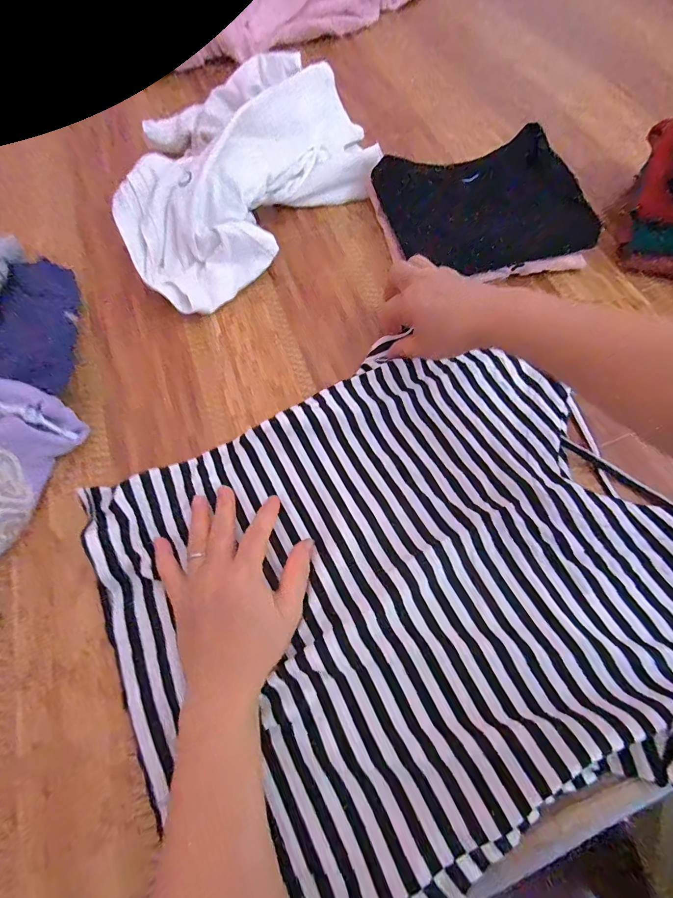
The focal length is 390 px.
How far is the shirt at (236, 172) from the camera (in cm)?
47.7
